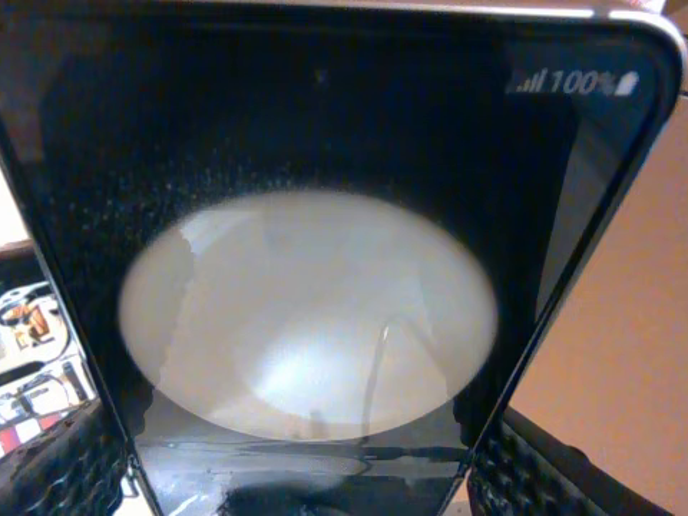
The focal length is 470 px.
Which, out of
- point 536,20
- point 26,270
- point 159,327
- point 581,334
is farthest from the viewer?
point 581,334

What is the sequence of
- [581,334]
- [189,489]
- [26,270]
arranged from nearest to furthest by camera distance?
[189,489]
[26,270]
[581,334]

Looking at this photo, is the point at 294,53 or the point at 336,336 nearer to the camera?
the point at 294,53

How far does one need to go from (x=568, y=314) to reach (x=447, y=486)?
2.465 feet

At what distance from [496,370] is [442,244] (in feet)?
0.085

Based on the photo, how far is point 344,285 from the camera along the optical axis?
6.5cm

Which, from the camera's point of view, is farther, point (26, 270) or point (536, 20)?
point (26, 270)

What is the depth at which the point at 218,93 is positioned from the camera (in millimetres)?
49

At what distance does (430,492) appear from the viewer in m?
0.096

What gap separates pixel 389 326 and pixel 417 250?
13 millimetres

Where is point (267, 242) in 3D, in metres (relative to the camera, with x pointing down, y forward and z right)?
(-0.002, 0.060, -0.010)

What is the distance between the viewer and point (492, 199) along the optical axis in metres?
0.059

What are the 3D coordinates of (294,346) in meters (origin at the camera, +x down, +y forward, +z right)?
(0.013, 0.070, -0.008)

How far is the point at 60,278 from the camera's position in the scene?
0.200ft

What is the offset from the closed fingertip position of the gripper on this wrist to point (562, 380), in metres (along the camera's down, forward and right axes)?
(0.167, 0.691, 0.364)

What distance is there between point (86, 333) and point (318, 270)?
0.036 metres

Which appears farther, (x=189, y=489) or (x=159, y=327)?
(x=189, y=489)

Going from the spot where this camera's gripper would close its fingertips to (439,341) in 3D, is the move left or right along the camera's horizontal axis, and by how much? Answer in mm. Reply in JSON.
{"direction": "right", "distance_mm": 22}

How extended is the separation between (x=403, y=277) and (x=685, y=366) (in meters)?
0.824

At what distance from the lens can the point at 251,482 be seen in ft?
0.300

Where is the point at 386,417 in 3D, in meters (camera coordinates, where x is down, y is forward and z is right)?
(0.027, 0.080, 0.007)

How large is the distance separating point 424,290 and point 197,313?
3.2 centimetres

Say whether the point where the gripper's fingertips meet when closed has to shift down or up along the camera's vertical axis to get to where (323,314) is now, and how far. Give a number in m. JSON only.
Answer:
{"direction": "up", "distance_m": 0.026}

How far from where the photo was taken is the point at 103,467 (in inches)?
3.15

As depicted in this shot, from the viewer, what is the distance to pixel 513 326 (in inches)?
2.75

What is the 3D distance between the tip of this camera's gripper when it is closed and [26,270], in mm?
391

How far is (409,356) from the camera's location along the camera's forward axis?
7.2 cm
